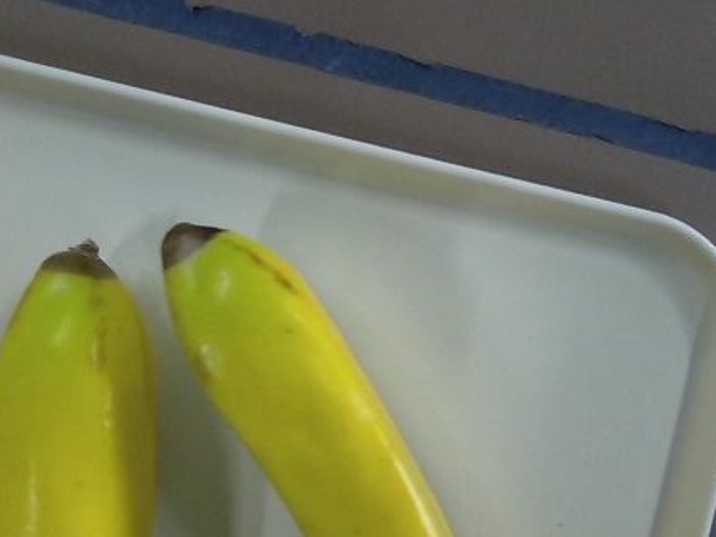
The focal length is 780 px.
Give me the depth of pixel (29, 236). Answer in inches.

8.5

How much is the distance from pixel (29, 236) to pixel (656, 79)? Answer in inches.

7.0

How far back from the lens is pixel (392, 214)? Answer in inches.

8.4

